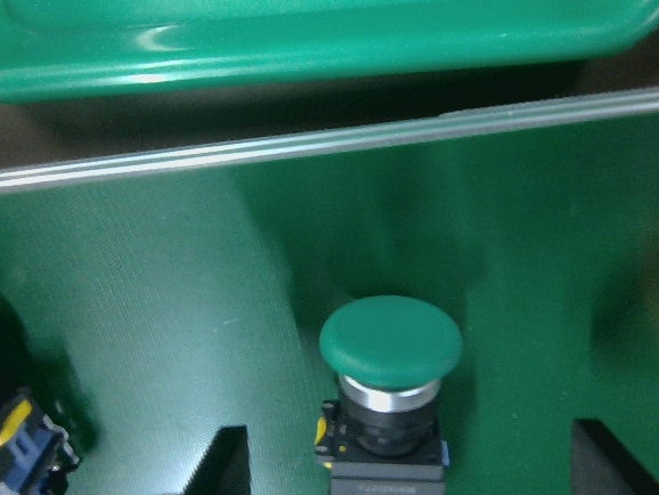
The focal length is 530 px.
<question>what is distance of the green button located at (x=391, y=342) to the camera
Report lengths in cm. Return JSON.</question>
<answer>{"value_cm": 14.0}</answer>
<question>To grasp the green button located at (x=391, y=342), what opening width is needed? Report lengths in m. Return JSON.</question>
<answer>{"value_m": 0.038}</answer>
